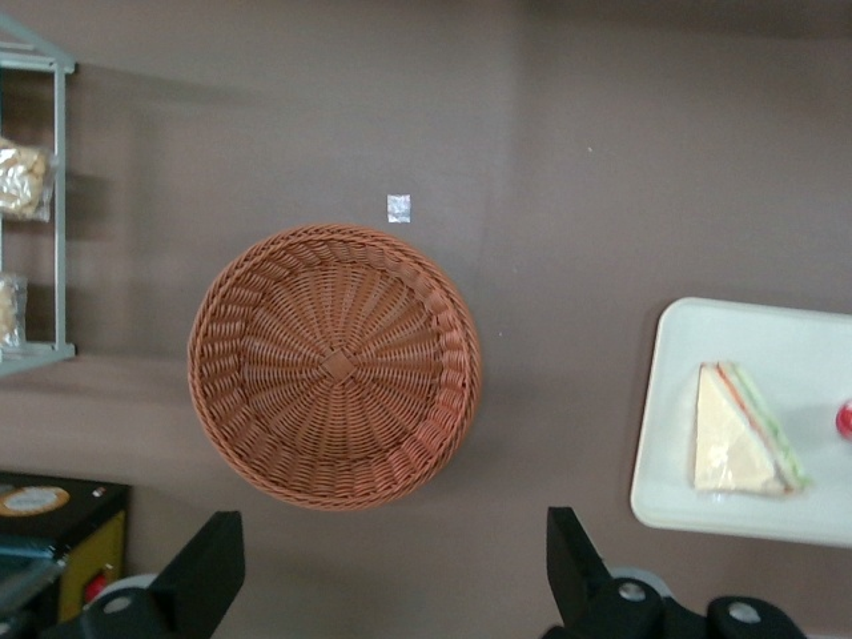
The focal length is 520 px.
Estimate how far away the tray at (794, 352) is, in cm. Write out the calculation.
Actual span ≈ 27.1 cm
Edges: (739, 536), (763, 307)
Span in the image = √((763 − 739)² + (536 − 307)²) = 230 px
Depth = focal length × actual span / span in the image = 520 × 27.1 / 230 = 61.3 cm
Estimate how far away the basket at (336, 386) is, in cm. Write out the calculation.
Actual span ≈ 29.1 cm
Edges: (189, 367), (479, 367)
Span in the image = 479 − 189 = 290 px
Depth = focal length × actual span / span in the image = 520 × 29.1 / 290 = 52.2 cm
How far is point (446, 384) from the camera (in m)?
0.55
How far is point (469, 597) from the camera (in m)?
0.61
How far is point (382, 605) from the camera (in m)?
0.61
